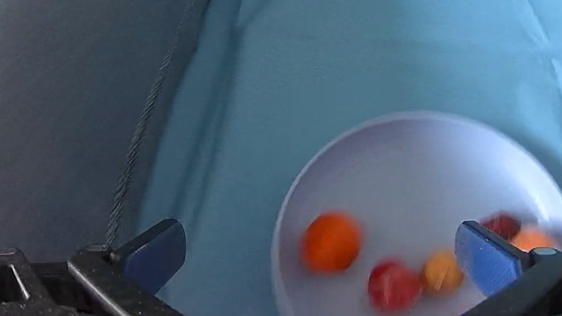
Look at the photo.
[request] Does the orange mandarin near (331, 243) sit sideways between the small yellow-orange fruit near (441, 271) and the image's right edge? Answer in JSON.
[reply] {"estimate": "no"}
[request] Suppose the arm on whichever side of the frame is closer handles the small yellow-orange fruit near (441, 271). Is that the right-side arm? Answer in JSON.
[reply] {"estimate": "yes"}
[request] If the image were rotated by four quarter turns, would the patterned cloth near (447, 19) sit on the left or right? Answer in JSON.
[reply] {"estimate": "right"}
